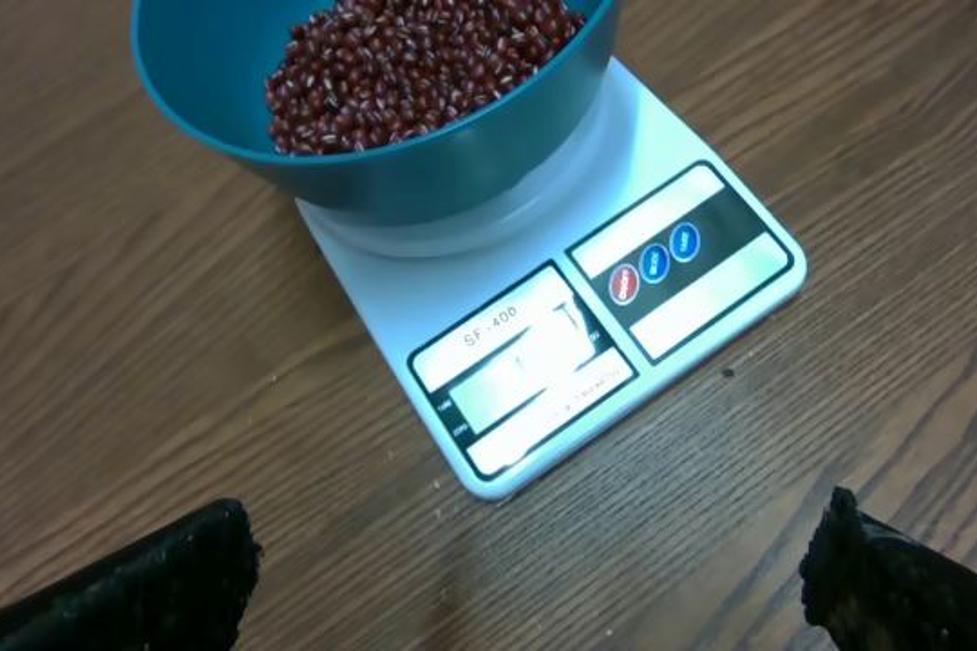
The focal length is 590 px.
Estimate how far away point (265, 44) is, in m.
0.241
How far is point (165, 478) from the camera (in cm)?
24.1
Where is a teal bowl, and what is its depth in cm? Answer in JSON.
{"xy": [208, 44], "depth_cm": 21.7}
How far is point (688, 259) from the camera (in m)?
0.223
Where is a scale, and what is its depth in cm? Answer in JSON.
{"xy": [543, 304], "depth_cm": 22.2}
